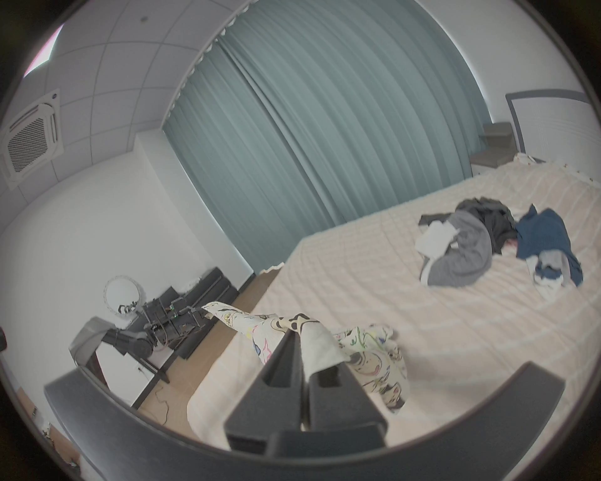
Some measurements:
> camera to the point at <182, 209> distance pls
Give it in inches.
Roughly 75.5 inches
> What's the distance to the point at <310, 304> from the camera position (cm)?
Roughly 68.3 centimeters
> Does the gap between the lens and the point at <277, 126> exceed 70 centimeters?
Yes
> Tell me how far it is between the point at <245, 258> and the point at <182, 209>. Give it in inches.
Roughly 46.8 inches
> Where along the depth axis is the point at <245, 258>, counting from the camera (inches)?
Roughly 99.2 inches
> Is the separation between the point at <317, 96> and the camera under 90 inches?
Yes
